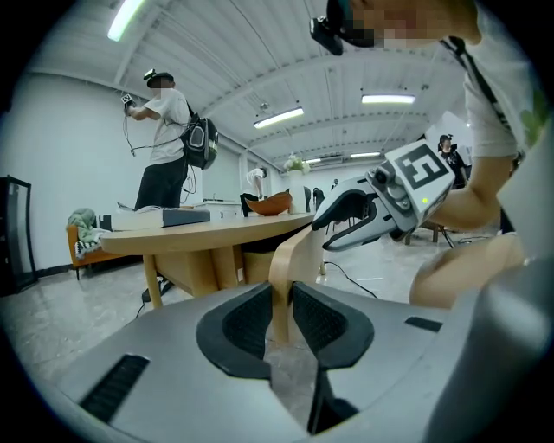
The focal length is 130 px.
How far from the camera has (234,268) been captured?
0.474 feet

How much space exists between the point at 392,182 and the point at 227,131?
4127 millimetres

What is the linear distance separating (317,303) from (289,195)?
20.96 inches

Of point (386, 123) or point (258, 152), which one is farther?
point (258, 152)

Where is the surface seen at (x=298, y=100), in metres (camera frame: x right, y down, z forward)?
(0.403, -2.629, 2.237)

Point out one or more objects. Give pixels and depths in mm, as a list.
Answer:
- table (216,230): 99 mm

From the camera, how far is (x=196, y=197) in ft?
8.369

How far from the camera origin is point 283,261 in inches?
4.69

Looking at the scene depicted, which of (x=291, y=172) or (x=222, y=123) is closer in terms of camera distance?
(x=291, y=172)

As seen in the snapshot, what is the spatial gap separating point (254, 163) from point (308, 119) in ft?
8.413

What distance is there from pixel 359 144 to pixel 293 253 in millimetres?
5761

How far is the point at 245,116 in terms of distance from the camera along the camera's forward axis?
2.656 metres

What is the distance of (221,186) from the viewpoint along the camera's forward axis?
3333 millimetres

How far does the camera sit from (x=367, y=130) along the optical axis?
317.9 centimetres

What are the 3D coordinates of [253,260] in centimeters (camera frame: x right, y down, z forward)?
(-3.1, 4.6, 15.0)

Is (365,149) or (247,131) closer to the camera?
(247,131)

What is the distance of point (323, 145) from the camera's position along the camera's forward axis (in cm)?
441.6

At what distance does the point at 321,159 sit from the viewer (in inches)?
200.12
